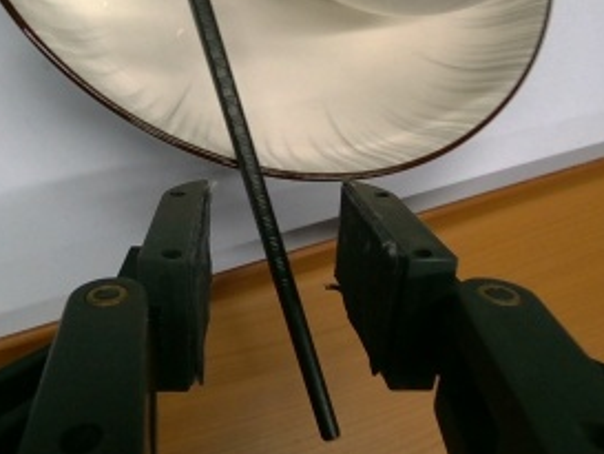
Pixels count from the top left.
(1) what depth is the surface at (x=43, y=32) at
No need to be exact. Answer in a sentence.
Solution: I'd estimate 11 cm.
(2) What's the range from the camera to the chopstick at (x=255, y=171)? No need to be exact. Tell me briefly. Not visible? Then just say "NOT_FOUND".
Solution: Roughly 11 cm.
